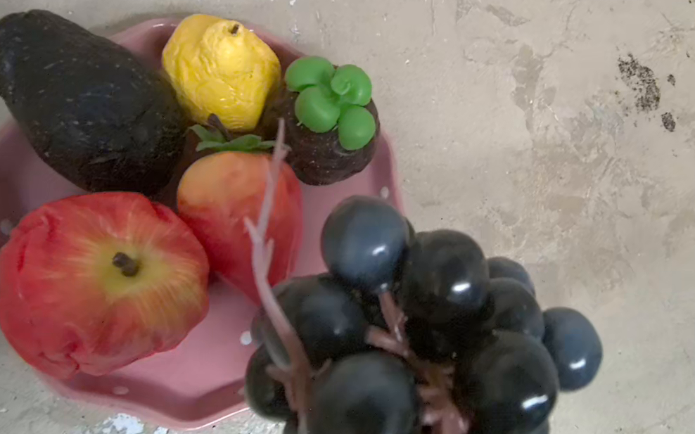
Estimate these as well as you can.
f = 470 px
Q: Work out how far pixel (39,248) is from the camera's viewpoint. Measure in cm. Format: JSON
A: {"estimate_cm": 18.6}
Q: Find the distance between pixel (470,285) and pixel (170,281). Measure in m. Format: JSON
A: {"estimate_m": 0.142}
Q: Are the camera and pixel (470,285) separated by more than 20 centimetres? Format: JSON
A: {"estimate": false}
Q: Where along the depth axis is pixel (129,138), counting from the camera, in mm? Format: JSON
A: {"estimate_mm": 221}
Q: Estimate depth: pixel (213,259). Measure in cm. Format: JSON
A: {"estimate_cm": 22.4}
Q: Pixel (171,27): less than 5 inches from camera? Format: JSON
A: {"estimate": false}
